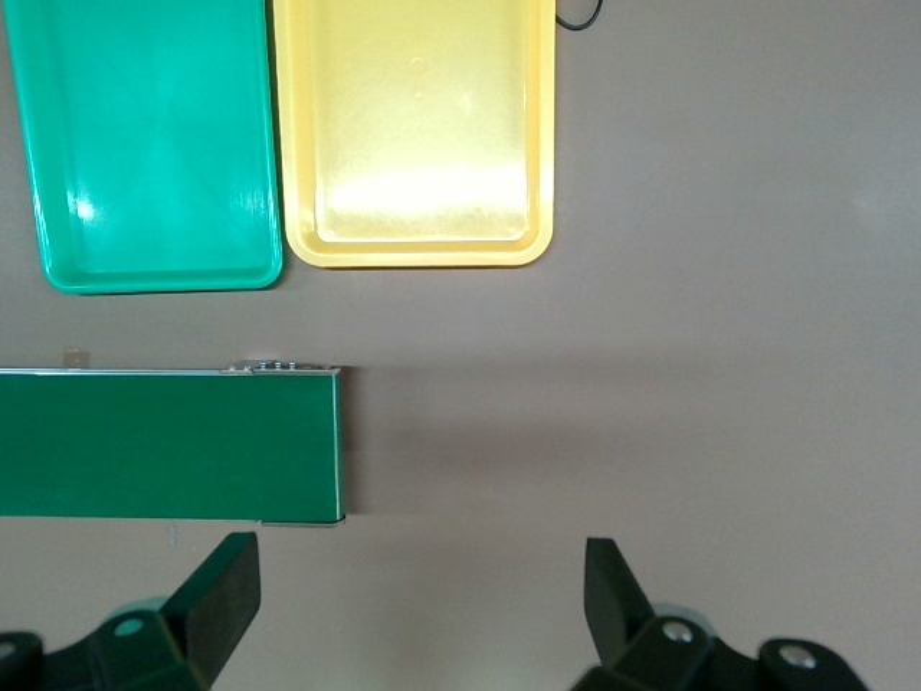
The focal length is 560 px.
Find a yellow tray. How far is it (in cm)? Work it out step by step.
Location: (418, 101)
Edges: (281, 133), (553, 133)
Size in pixels = 553 − 281 = 272 px
Actual size ≈ 26.3 cm
Depth = focal length × actual size ÷ size in pixels = 560 × 26.3 ÷ 272 = 54.1 cm
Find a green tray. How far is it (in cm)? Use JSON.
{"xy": [146, 97], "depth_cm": 56.4}
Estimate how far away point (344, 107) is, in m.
0.558
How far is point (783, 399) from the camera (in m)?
0.587
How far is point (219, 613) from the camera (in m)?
0.126
